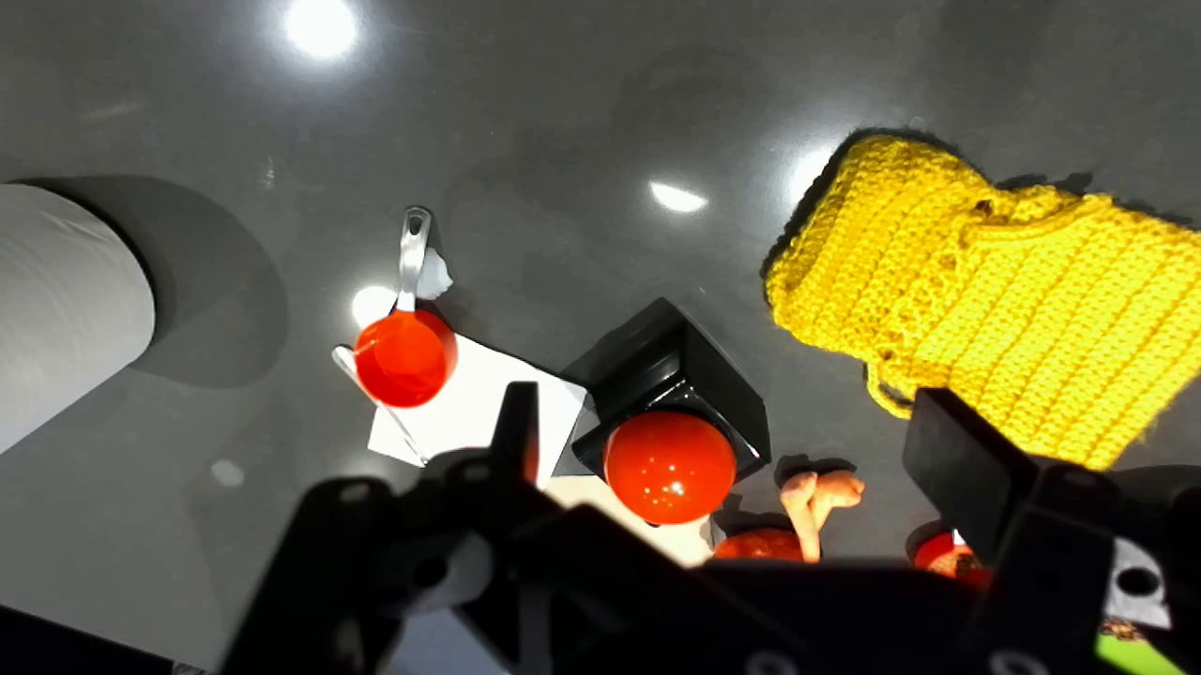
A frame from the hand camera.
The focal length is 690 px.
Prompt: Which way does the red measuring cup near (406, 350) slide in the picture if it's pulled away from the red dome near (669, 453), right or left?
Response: left

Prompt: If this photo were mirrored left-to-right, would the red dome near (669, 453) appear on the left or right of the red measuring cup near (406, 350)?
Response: left

